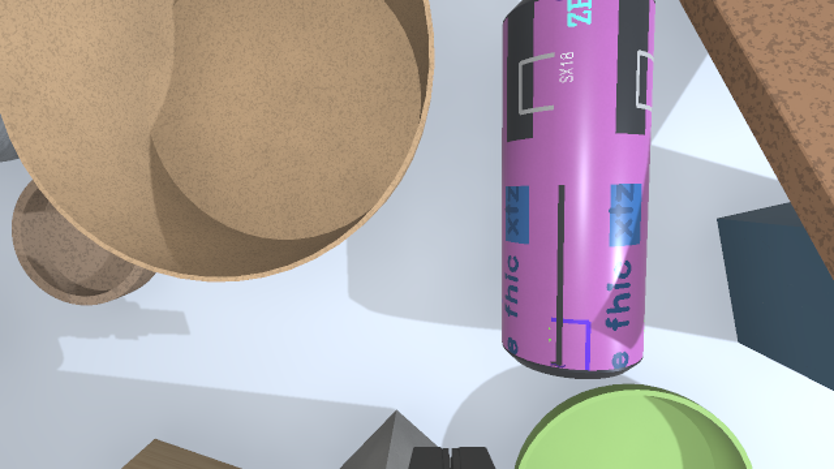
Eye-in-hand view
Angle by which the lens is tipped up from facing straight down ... 6°
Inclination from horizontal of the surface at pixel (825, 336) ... 90°
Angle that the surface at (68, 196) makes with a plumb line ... 2°
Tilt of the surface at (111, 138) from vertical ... 5°
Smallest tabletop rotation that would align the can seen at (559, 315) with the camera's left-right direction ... 89°
